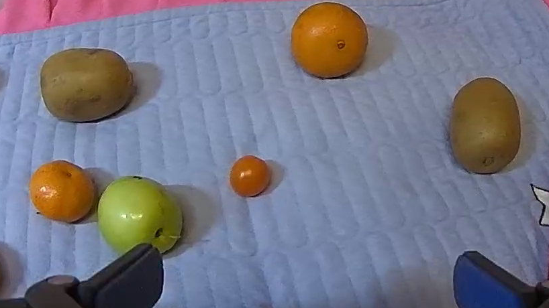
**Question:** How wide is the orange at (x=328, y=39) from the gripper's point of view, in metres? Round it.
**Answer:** That'd be about 0.06 m.

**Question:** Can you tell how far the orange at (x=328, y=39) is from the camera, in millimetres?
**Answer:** Somewhere near 356 mm.

